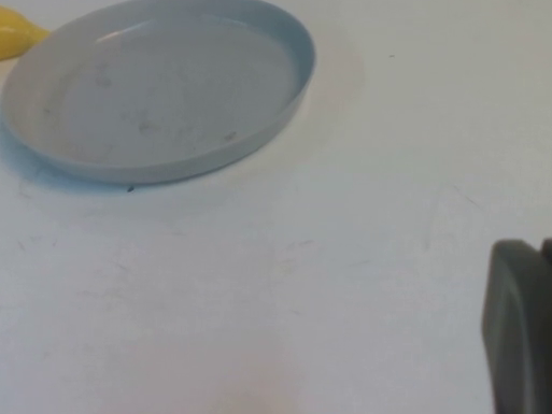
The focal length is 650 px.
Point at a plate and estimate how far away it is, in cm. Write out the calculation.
Location: (159, 88)
Opposite edges: (2, 111), (312, 67)
Size in pixels = sqrt((312 - 2)**2 + (111 - 67)**2) = 313 px
Real size ~ 18.9 cm
Distance = focal length * real size / size in pixels = 650 * 18.9 / 313 = 39.2 cm
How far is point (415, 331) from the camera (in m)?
0.278
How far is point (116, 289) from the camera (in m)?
0.304
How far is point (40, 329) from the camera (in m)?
0.290
